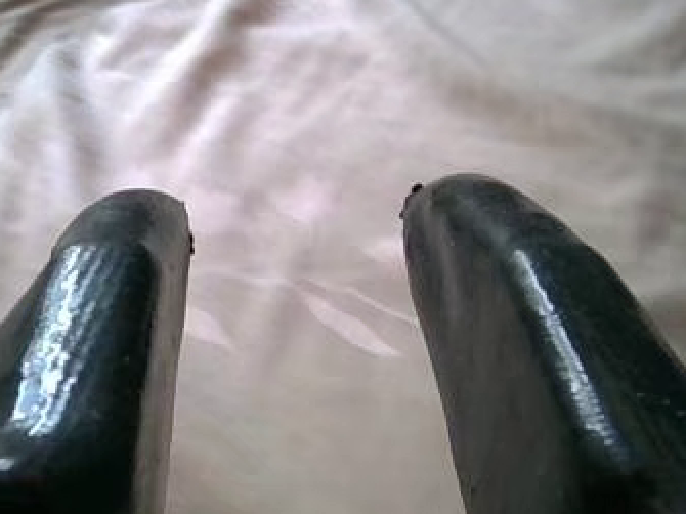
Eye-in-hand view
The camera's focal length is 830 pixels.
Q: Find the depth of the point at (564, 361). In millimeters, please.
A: Roughly 65 mm
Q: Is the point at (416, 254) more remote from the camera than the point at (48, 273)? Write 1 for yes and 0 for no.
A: 1
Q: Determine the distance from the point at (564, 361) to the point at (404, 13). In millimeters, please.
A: Roughly 310 mm
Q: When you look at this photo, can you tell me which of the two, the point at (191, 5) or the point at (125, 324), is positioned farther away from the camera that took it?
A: The point at (191, 5)
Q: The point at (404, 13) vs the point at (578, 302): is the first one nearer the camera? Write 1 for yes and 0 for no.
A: 0
